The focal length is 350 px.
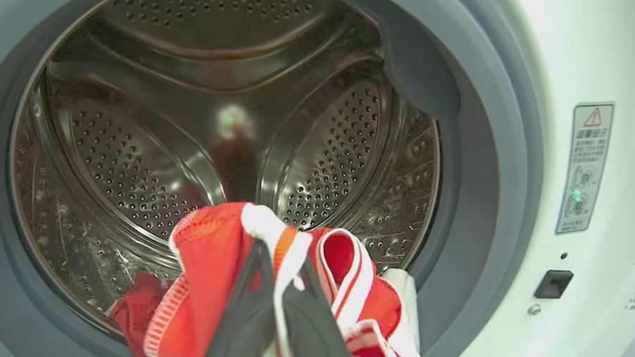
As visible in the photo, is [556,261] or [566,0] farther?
[556,261]

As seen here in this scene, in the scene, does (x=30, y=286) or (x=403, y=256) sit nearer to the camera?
(x=30, y=286)

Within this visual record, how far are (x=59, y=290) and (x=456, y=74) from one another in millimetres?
279

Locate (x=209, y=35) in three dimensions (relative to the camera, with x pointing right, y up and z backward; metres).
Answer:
(-0.124, 0.163, -0.386)

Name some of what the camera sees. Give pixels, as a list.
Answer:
- clothes [203, 270]
- steel drum [139, 150]

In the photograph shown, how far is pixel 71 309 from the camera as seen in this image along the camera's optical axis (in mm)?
226

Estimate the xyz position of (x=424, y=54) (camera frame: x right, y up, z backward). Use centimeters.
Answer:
(5.2, 6.1, -17.4)

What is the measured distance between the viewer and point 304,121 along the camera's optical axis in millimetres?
471

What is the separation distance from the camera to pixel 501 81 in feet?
0.517

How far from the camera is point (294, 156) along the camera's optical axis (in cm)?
50.1

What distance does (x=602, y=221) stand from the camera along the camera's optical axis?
21.8cm

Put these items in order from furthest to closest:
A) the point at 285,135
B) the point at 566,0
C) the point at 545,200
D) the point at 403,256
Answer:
the point at 285,135
the point at 403,256
the point at 545,200
the point at 566,0

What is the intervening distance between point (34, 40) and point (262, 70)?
1.055 ft

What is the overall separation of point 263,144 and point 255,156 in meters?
0.021

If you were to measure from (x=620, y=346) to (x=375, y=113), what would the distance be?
34.9 cm

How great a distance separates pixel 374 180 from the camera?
0.535 meters

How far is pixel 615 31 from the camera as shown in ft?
0.534

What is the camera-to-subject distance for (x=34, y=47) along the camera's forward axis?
112 mm
